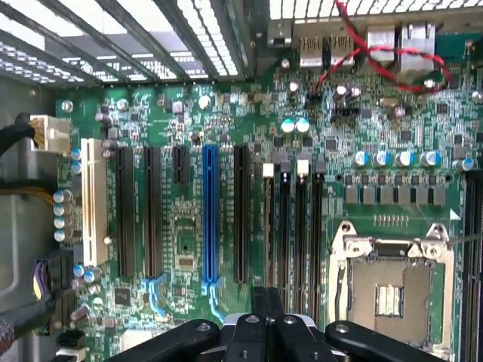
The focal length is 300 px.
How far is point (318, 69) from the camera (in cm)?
18.0
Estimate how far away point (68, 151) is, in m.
0.211
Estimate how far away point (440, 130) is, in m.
0.184
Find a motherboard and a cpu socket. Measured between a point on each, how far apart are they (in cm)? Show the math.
Motherboard: pixel (227, 150), depth ~ 20.0 cm
Cpu socket: pixel (388, 286), depth ~ 19.1 cm
Gap in the image plane ~ 13.7 cm
Depth gap = 20.0 - 19.1 = 0.9 cm
Straight-line distance = sqrt(gap in the image plane**2 + depth gap**2) = sqrt(13.7**2 + 0.9**2) = 13.7 cm
